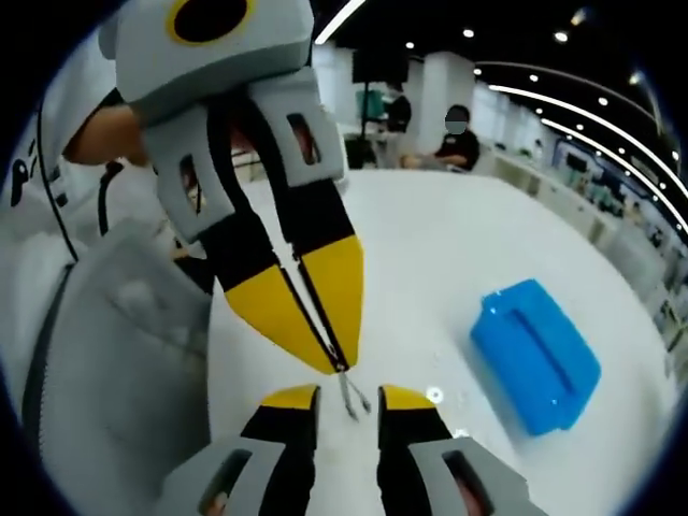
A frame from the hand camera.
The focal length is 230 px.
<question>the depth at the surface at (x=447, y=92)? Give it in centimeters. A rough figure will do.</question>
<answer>The depth is 232 centimeters.</answer>
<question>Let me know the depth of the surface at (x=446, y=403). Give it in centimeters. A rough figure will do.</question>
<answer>It's roughly 17 centimeters from the lens.</answer>
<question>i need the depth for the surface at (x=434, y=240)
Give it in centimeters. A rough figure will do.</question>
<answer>About 39 centimeters from the camera.</answer>
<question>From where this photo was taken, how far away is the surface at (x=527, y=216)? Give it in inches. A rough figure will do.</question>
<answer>The depth is 21 inches.</answer>
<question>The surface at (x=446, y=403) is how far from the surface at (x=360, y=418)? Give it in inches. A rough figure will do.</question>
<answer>Best guess: 3 inches.</answer>
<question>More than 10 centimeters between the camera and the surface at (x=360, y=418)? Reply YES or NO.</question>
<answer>YES.</answer>
